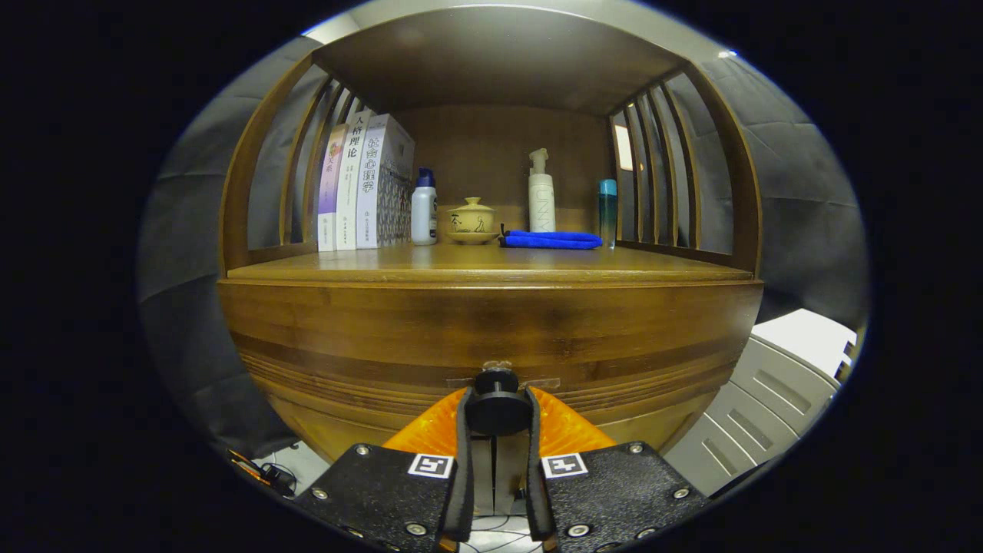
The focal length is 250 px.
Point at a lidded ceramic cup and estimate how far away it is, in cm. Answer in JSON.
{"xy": [471, 219], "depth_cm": 35.8}
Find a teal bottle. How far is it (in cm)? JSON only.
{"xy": [607, 207], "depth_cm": 39.5}
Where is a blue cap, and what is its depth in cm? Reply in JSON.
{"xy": [425, 178], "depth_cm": 34.3}
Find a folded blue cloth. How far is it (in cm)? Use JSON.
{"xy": [551, 240], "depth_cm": 32.3}
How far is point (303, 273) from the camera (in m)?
0.151
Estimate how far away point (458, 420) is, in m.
0.104
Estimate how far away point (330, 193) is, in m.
0.283
